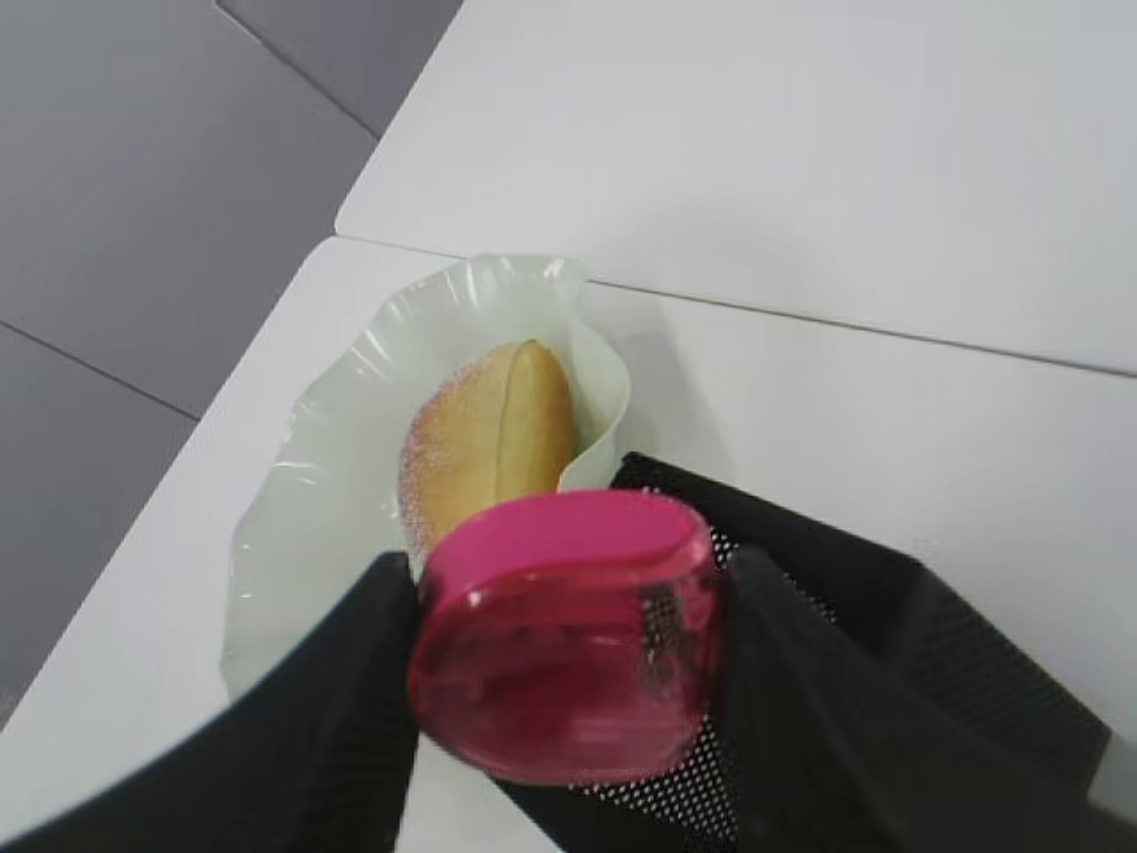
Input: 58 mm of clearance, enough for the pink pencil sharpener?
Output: Yes.
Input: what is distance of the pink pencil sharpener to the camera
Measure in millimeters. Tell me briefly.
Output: I'd say 104 mm.
